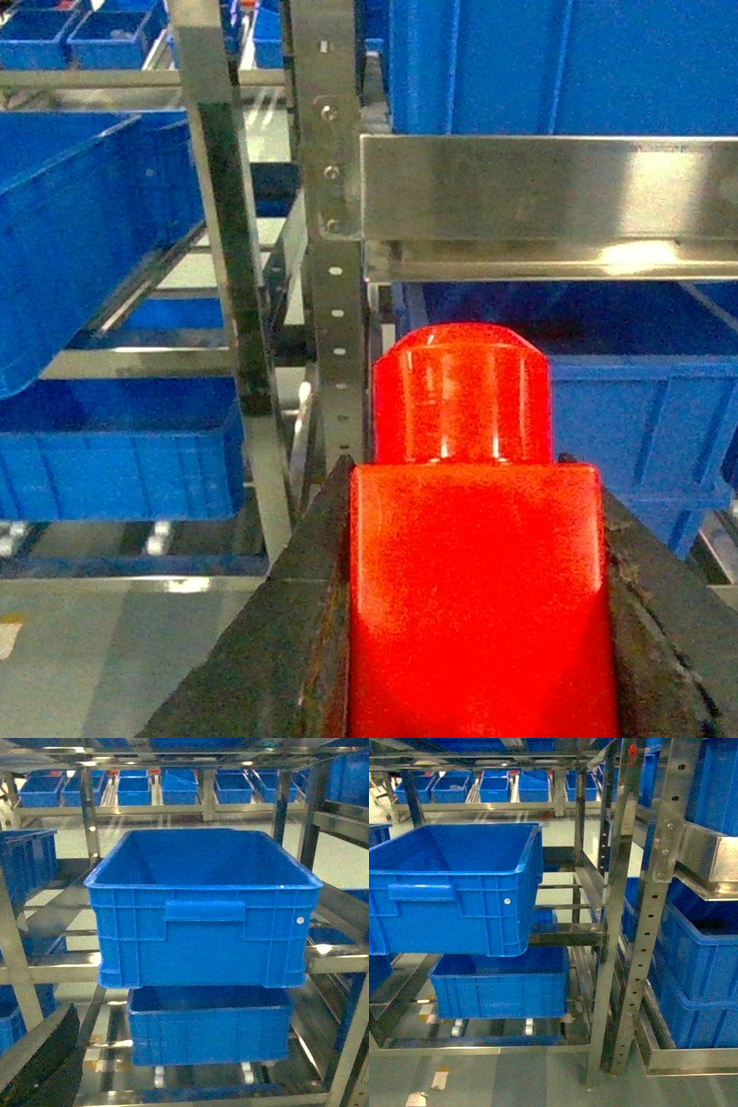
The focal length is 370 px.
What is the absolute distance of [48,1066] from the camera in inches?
3.20

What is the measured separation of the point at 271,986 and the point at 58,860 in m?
1.007

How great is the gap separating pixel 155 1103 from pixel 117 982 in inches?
17.96

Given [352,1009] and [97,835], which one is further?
[97,835]

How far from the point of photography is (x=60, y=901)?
0.874 metres

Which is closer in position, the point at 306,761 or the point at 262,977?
the point at 262,977

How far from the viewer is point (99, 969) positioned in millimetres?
540

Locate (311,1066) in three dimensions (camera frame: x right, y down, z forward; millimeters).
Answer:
(351, 398, 991)

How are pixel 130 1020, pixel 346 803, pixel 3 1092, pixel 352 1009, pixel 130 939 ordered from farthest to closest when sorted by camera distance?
1. pixel 346 803
2. pixel 130 1020
3. pixel 352 1009
4. pixel 130 939
5. pixel 3 1092

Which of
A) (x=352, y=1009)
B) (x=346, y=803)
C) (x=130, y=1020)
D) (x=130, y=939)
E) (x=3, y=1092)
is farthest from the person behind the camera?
(x=346, y=803)

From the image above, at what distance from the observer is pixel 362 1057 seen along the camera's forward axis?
2.870 feet

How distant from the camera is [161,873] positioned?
0.900 meters

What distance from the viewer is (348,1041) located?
775 millimetres

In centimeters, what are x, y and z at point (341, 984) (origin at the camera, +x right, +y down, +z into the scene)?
(51.2, 20.4, 116.9)

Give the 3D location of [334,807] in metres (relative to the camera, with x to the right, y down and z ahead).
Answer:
(0.469, -0.363, 1.126)

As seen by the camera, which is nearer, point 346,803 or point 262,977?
point 262,977

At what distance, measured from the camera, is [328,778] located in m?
1.136

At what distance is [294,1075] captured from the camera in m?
1.220

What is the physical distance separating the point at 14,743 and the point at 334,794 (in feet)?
3.276

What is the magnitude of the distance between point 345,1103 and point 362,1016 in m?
0.396

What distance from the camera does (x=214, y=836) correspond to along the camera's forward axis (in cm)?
86.7

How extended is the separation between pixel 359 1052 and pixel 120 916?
0.729 m

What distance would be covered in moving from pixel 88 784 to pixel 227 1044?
2.990ft
